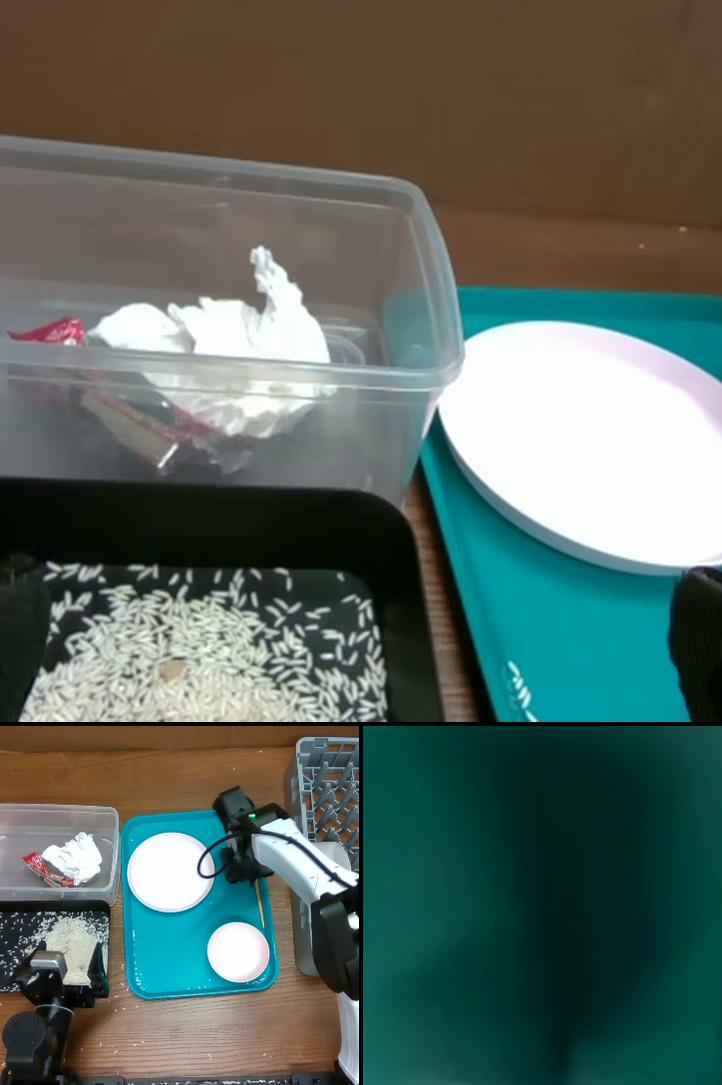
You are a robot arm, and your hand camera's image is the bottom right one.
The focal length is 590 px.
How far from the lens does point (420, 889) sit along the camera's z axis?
0.102 m

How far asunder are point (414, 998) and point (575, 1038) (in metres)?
0.028

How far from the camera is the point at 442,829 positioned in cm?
10.0

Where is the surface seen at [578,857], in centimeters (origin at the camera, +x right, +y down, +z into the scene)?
(0.6, -0.8, 9.9)

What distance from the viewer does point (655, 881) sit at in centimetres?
9.9

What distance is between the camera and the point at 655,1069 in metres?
0.106

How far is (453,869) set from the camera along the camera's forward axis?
0.101 meters

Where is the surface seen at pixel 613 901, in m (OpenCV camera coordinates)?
(0.012, -0.001, 0.100)

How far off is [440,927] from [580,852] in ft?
0.087

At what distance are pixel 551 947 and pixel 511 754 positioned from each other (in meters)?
0.032

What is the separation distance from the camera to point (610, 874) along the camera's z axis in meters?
0.100

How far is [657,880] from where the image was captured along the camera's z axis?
0.324 feet

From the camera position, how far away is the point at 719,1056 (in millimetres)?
104

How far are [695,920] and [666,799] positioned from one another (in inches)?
0.83

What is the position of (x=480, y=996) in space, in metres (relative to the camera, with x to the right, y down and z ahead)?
(-0.010, 0.016, 0.106)

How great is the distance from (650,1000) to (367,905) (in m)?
0.049

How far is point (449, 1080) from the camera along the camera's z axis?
10.9cm
